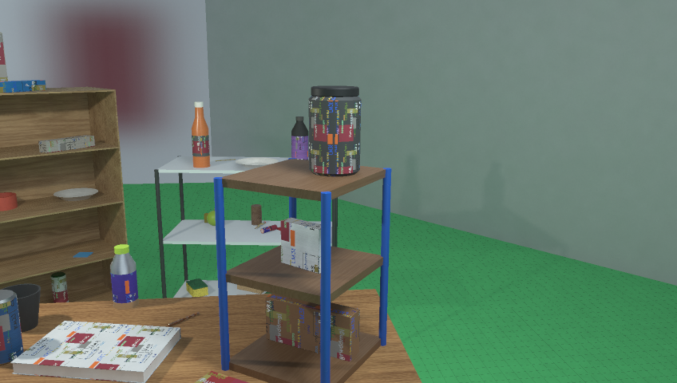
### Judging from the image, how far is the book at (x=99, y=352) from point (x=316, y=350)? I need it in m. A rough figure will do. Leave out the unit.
0.39

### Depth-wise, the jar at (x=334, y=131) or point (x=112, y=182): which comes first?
jar at (x=334, y=131)

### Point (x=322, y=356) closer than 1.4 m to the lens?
yes

